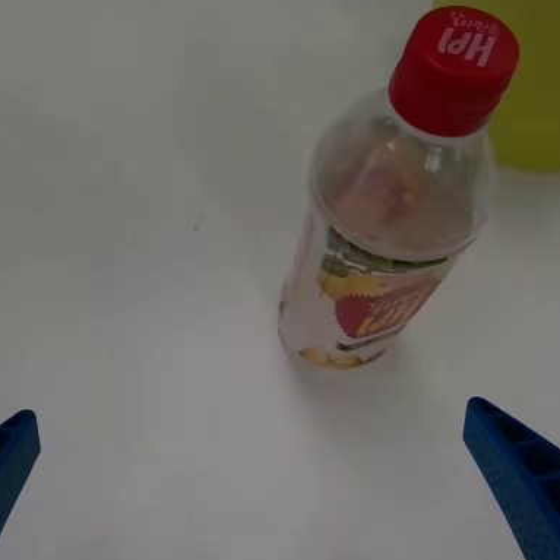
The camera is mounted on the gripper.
### Width across the bottle near x=389, y=201, please.
Options: 12.3 cm | 6.2 cm | 24.5 cm
6.2 cm

### Estimate the distance between the camera and the bottle near x=389, y=201.
Options: 18.5 cm | 46.7 cm | 74.1 cm | 29.4 cm
18.5 cm

